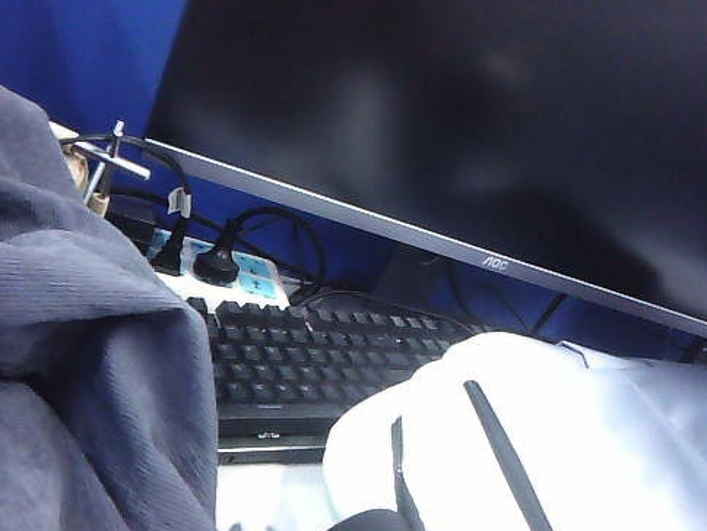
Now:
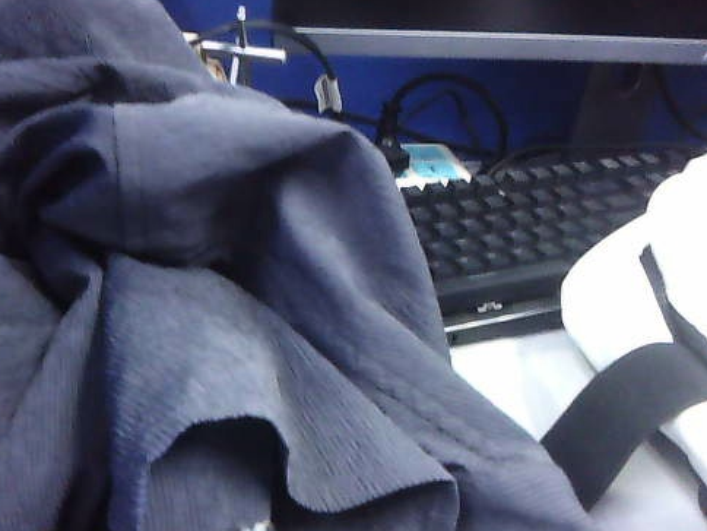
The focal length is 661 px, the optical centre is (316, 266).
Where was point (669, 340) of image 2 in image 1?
[393, 507]
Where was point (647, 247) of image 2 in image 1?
[399, 419]
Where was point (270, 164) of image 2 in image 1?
[108, 317]
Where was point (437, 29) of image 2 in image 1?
[286, 182]
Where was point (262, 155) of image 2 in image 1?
[102, 311]
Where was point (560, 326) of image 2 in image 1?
[320, 464]
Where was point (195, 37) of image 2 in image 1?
[70, 135]
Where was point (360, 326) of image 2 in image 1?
[146, 474]
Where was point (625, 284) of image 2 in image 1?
[375, 447]
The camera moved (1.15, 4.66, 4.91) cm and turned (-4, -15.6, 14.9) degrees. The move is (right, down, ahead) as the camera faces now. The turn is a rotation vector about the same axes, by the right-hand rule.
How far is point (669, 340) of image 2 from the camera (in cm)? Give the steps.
Same point in image 1: (393, 507)
Lens distortion: small
Without the rotation = (393, 507) rotated by (4, 15.6, -14.9) degrees = (640, 421)
Disparity in y = 421 - 340 = 81 px
Pixels from centre = 421 - 266 = 155 px
Depth = (focal length · move down - pixels from centre · move ahead) / disparity = (661 · 4.66 - 155 · 4.91) / 81 = (3080.26 - 761.05) / 81 = 2319.21 / 81 = 28.6 cm
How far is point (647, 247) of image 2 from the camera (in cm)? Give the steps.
Same point in image 1: (399, 419)
Lens distortion: small
Without the rotation = (399, 419) rotated by (4, 15.6, -14.9) degrees = (623, 329)
Disparity in y = 329 - 247 = 82 px
Pixels from centre = 329 - 266 = 63 px
Depth = (focal length · move down - pixels from centre · move ahead) / disparity = (661 · 4.66 - 63 · 4.91) / 82 = (3080.26 - 309.33) / 82 = 2770.93 / 82 = 33.8 cm
